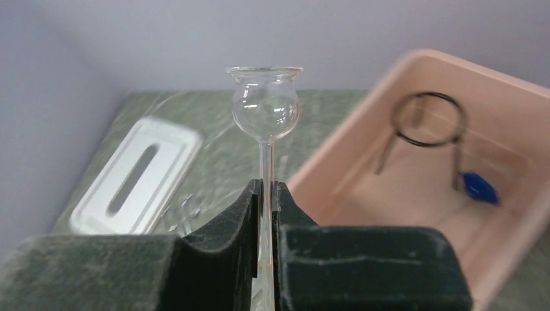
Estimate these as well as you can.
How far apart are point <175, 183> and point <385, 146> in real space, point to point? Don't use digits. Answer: Sixteen inches.
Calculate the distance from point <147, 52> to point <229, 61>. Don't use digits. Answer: Eight inches.
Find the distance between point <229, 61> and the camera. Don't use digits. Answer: Twenty-three inches.
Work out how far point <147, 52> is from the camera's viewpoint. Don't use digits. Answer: Twenty-five inches.
